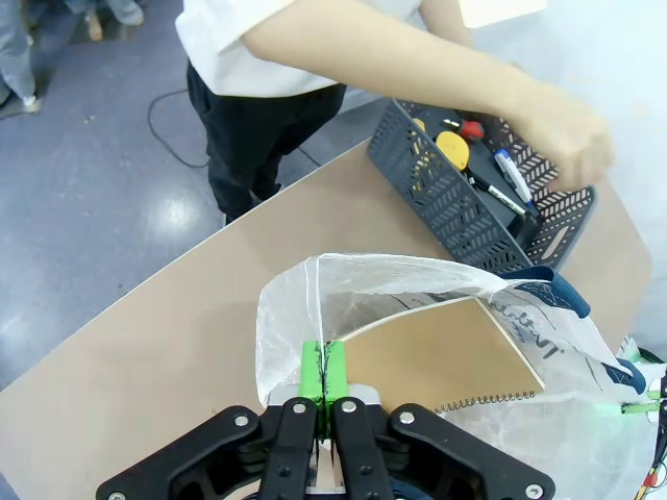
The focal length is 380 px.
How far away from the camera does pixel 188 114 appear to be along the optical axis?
1411 mm

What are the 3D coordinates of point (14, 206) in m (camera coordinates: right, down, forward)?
(-1.282, -0.192, 1.118)

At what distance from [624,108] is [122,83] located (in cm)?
205.0

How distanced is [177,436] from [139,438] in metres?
0.046

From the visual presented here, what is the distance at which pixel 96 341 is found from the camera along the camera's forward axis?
0.365 metres

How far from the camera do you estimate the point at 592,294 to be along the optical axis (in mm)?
578

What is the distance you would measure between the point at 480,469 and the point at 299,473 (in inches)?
1.64

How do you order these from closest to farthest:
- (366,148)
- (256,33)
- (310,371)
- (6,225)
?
(310,371)
(256,33)
(366,148)
(6,225)

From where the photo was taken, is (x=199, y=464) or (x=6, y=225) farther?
(x=6, y=225)

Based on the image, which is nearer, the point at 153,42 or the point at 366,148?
the point at 366,148

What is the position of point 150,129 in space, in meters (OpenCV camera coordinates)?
(-0.740, -0.507, 1.353)

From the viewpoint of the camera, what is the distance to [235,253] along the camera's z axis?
0.432 meters

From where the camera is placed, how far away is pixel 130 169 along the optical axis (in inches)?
50.89

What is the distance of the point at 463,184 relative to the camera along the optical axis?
40.5 centimetres

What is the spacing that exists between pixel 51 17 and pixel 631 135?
2841 millimetres

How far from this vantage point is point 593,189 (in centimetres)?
45.2

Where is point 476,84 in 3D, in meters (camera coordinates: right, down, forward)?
(0.127, -0.150, 0.295)

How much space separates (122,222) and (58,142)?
0.511 metres

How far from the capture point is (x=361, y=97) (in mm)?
1440

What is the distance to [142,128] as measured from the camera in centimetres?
134.5

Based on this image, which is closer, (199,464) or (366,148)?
(199,464)

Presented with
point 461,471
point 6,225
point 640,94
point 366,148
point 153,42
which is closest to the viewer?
point 461,471

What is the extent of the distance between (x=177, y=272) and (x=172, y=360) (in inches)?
3.98
